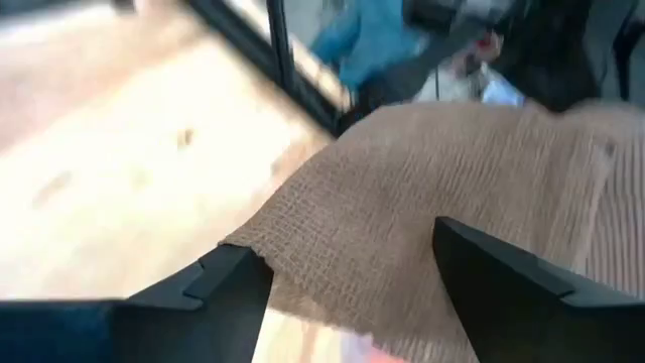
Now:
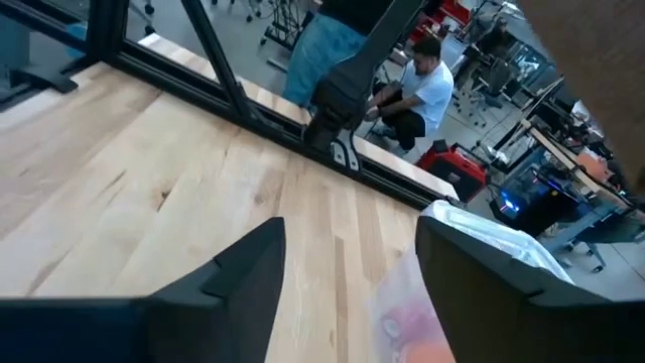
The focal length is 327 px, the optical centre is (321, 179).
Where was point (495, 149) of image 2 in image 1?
hidden
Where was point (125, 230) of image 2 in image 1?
[142, 160]
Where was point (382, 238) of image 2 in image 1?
hidden
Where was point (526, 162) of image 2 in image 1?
hidden
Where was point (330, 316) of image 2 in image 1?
hidden
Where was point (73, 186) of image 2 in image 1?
[104, 102]
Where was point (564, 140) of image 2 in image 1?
hidden
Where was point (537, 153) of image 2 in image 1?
hidden
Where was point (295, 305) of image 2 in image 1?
hidden
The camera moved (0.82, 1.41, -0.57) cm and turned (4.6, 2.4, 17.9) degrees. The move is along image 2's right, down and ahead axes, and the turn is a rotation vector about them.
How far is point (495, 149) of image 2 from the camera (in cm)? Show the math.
In image 1: hidden, so can't triangulate
Depth ≈ 390.8 cm
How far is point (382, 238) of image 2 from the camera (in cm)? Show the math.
In image 1: hidden, so can't triangulate
Depth ≈ 50.9 cm
